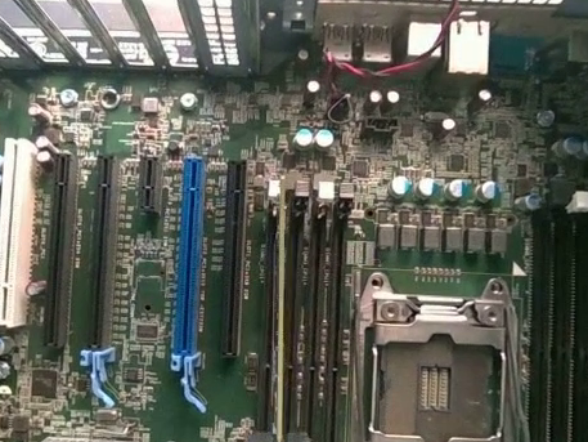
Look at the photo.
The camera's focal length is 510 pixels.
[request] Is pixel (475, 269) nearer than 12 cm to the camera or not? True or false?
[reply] false
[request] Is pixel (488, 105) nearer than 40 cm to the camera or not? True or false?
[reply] true
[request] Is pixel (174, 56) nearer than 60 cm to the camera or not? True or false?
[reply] true
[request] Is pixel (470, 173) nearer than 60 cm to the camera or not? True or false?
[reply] true
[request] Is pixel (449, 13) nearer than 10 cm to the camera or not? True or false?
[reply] false
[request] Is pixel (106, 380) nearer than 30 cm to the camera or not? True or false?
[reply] true
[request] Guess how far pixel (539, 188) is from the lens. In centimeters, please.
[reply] 25.1 cm
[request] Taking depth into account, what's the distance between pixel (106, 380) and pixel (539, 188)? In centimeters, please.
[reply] 22.2 cm
